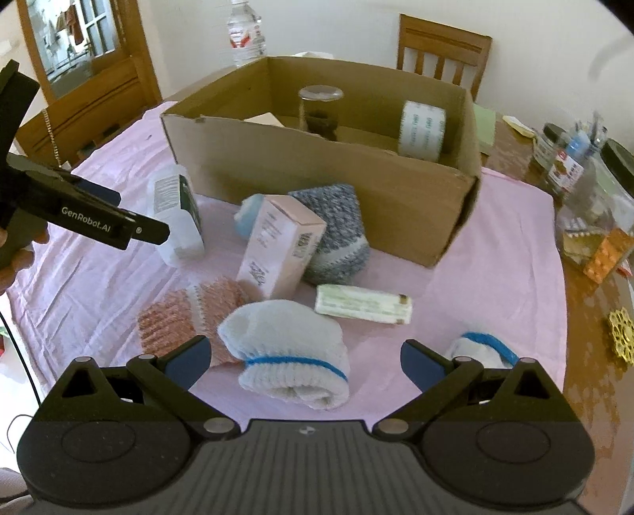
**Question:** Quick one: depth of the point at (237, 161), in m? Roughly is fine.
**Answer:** 0.22 meters from the camera.

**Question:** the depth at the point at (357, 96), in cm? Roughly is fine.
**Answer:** I'd estimate 30 centimeters.

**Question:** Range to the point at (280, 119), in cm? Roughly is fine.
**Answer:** Somewhere near 35 centimeters.

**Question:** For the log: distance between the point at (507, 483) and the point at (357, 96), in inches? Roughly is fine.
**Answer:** That's roughly 14 inches.

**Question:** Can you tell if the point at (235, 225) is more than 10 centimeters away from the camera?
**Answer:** Yes.

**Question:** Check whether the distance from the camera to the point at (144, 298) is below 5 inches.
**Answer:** No.

